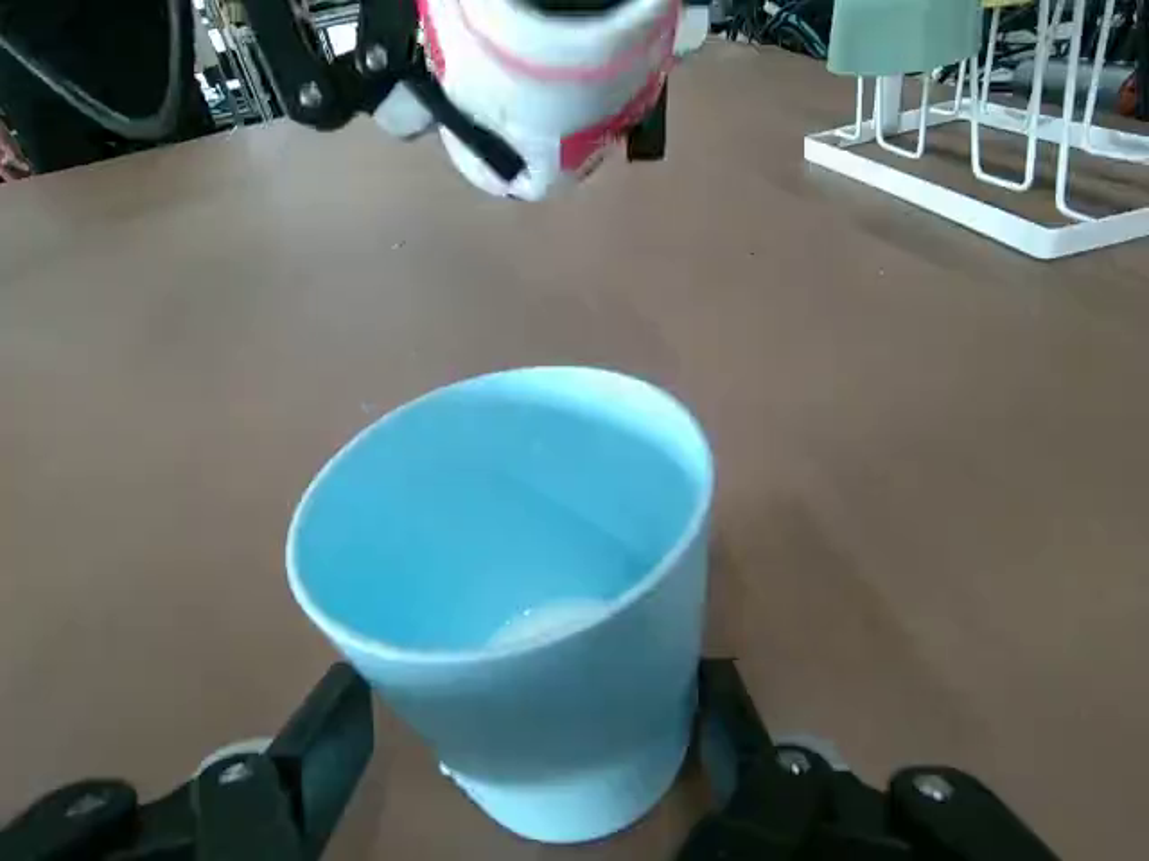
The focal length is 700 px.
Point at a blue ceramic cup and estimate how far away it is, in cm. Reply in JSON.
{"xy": [496, 551], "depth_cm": 17.0}
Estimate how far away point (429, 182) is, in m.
0.620
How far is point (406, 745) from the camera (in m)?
0.177
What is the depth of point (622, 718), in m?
0.119
